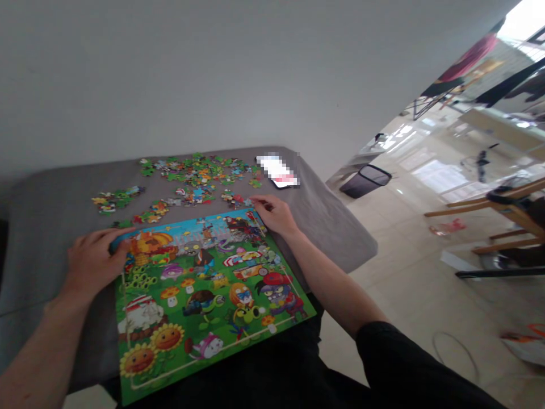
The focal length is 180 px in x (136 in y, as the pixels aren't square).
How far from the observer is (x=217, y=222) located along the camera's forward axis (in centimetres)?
38.7

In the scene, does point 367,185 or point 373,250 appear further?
point 367,185

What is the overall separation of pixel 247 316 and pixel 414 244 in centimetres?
148.8

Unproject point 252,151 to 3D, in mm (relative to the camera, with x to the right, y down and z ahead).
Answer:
(-61, -213, 549)

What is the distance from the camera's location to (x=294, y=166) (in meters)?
0.536

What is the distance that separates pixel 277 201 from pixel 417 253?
143.6 centimetres

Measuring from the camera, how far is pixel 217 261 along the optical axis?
0.336 m

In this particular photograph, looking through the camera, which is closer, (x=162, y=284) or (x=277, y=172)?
(x=162, y=284)

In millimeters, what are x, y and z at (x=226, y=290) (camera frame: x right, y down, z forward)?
(-80, 200, 310)

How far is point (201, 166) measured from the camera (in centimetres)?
46.8

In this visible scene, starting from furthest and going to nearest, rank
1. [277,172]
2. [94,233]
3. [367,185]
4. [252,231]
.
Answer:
[367,185] > [277,172] > [252,231] > [94,233]

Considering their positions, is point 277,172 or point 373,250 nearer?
point 373,250

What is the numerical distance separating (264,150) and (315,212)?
0.289 m

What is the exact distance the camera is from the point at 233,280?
324 mm

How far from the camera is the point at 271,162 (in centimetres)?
52.7

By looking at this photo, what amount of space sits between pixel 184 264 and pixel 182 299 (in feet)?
0.236

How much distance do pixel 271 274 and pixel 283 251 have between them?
0.220 ft

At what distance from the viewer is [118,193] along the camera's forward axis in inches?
13.89

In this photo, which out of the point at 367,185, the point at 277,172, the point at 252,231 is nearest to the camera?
the point at 252,231

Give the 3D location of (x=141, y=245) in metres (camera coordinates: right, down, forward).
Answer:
(-0.243, 0.101, 0.311)

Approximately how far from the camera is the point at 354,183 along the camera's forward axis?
1.436 metres

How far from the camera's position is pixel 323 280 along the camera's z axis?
1.077ft

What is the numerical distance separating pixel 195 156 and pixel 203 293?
42.4 centimetres
